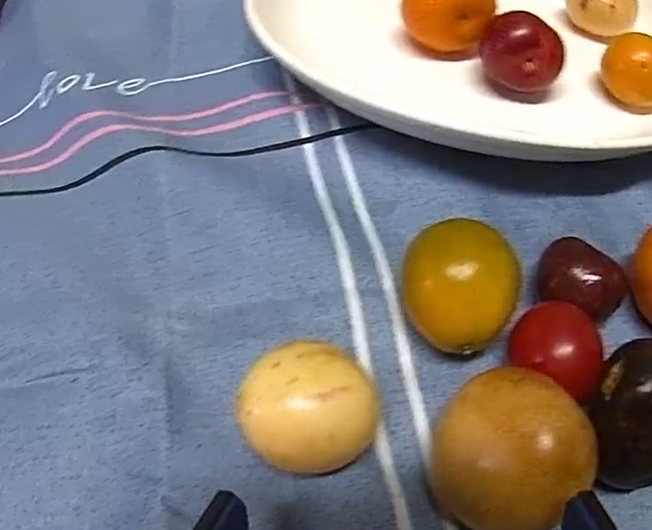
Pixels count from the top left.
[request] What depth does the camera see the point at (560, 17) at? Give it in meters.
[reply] about 0.276 meters
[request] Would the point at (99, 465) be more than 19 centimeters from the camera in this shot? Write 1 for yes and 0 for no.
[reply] 0
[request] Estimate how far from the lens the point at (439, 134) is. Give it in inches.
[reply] about 7.6 inches
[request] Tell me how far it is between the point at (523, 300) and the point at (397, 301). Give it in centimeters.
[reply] about 4.4 centimeters
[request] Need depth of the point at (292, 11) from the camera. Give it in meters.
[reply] about 0.263 meters
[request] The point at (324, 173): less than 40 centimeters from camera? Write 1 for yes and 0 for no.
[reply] 1
